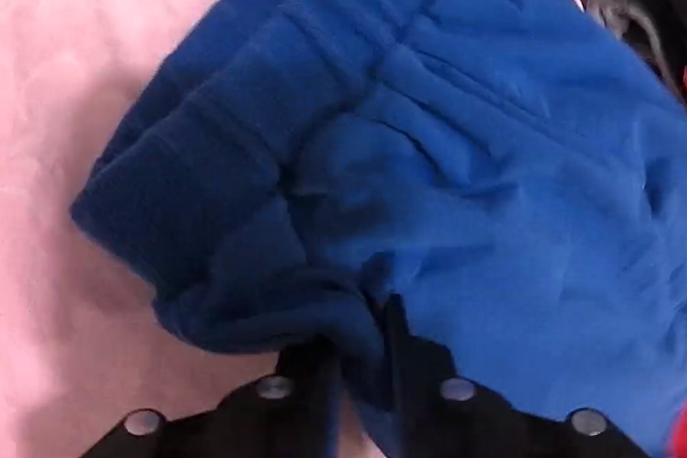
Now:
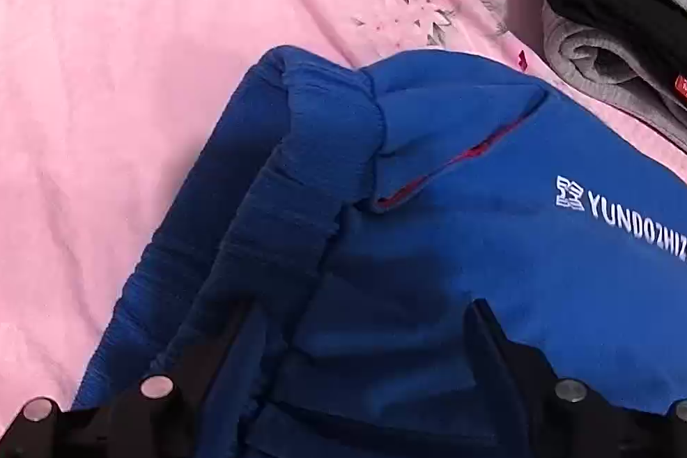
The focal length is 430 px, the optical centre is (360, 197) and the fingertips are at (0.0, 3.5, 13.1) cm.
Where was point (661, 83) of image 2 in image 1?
[671, 70]
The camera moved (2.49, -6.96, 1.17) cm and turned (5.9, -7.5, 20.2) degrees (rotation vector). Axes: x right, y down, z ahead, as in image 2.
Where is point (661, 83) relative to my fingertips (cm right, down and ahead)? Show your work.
Match in image 1: (671, 70)
Lens distortion: too large to triangulate
Depth by eye ≈ 18.9 cm
Right of the camera ≈ 16.7 cm
Down from the camera ≈ -6.3 cm
Offset = (right, down, depth) - fingertips = (16.7, -6.3, 18.9) - (0.0, 3.5, 13.1) = (16.7, -9.8, 5.8) cm
Between the fingers? no
